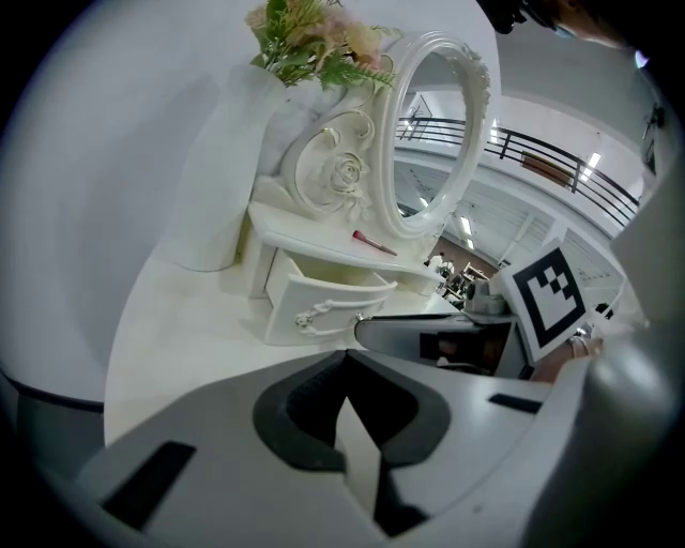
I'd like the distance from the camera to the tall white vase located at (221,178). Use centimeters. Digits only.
13
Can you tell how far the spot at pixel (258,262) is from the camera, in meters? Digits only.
0.15
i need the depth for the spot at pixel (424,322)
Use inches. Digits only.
4
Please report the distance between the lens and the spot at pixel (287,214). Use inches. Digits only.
9
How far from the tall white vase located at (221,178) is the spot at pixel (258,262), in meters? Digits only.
0.10
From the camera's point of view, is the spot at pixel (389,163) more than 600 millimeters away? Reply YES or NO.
NO.
